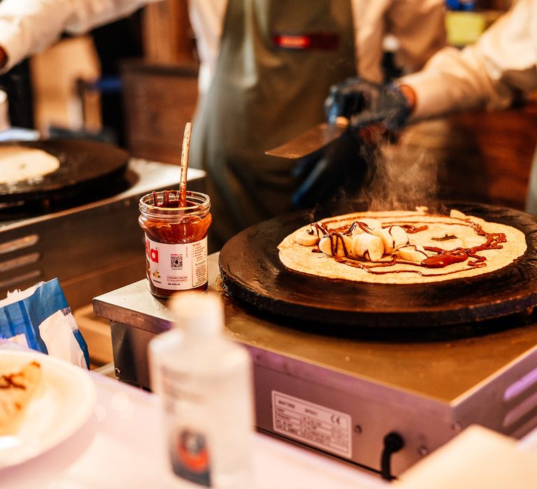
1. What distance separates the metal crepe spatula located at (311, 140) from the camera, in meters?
About 1.622m from the camera.
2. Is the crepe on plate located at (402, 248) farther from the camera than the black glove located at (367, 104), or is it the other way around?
I think the black glove.
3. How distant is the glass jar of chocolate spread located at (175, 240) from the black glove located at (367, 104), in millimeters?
About 686mm apart.
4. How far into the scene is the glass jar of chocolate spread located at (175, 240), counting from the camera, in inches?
I'd say 51.3in.
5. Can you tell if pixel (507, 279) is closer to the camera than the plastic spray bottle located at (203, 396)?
no
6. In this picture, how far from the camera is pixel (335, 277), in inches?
Its depth is about 51.4in.
